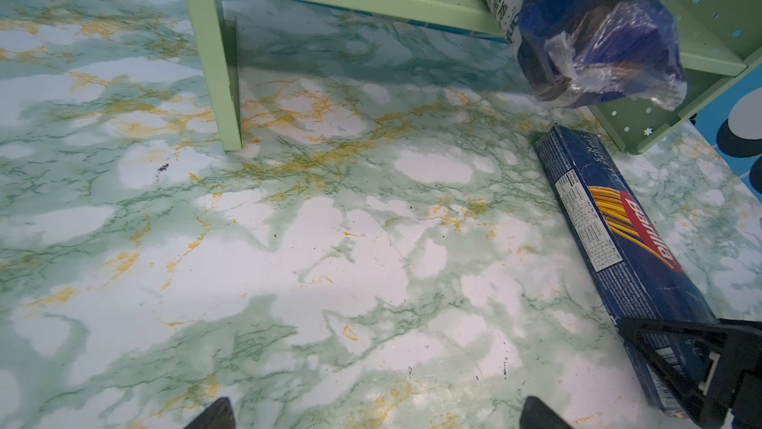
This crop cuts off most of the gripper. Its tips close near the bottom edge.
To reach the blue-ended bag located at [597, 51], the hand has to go right.
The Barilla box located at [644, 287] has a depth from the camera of 240mm.
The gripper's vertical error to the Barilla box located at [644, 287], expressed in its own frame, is 50mm down.
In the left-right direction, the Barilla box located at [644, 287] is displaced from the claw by 221mm right.
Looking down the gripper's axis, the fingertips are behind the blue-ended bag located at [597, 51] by 90mm.
